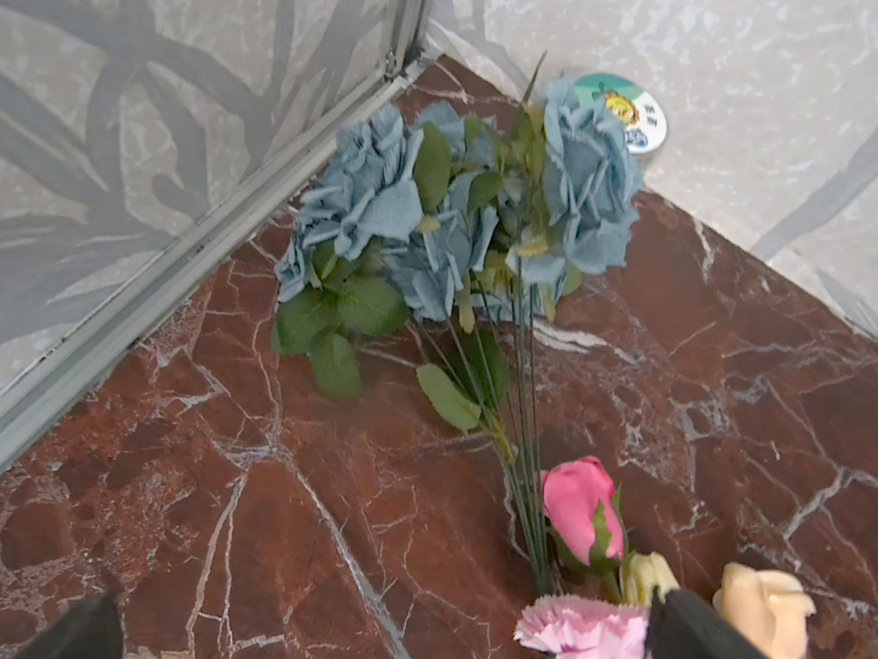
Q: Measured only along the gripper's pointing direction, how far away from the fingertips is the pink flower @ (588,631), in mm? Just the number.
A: 96
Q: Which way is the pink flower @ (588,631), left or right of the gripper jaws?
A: right
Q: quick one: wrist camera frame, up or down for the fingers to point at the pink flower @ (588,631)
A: down
